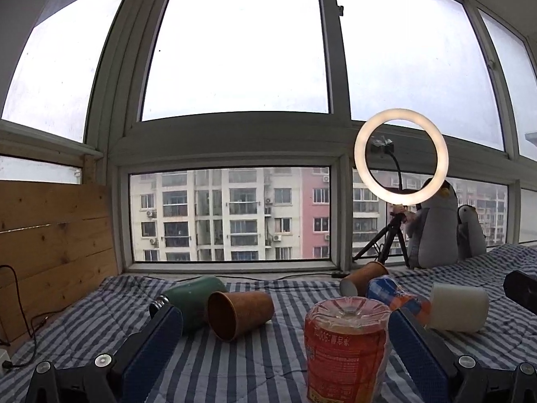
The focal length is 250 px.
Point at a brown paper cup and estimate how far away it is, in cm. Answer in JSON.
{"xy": [240, 314], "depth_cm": 31.6}
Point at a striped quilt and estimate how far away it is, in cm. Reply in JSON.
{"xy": [235, 400], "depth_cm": 20.4}
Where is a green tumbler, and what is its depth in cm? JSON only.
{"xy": [188, 295], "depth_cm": 34.0}
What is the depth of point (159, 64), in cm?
60.3
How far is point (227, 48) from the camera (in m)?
0.622
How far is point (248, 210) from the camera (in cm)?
72.9
